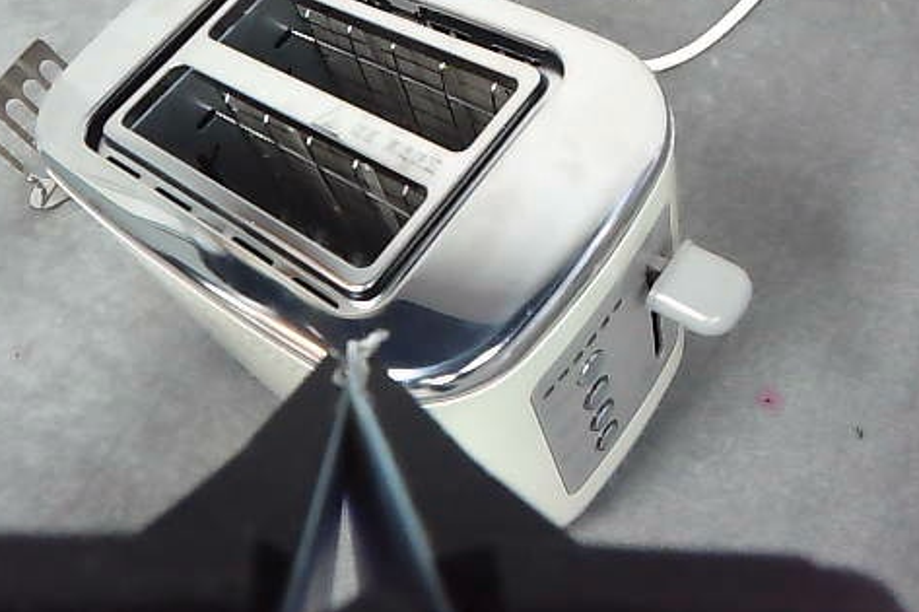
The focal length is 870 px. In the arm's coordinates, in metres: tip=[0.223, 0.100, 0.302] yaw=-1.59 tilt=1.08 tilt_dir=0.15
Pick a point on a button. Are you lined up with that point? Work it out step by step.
Button: pixel (698, 288)
Where the gripper would land, going straight down: below the picture
Gap right in the picture ≈ 0.072 m
Gap up in the picture ≈ 0.098 m
Picture right, in the arm's axes = (cos(yaw), sin(yaw)) = (cos(-1.59), sin(-1.59)) = (-0.019, -1.000)
Picture up, in the arm's axes = (-sin(yaw), cos(yaw)) = (1.000, -0.019)
Move = gap right · picture right + gap up · picture up = 0.072 · (-0.019, -1.000) + 0.098 · (1.000, -0.019) = (0.097, -0.074) m
Goal = tip + move = (0.223, 0.100) + (0.097, -0.074) = (0.320, 0.026) m
Length of the move = √(0.097² + (-0.074)²) = 0.122 m
Lined up (within 0.02 m)? 0.122 ≥ 0.02, so no
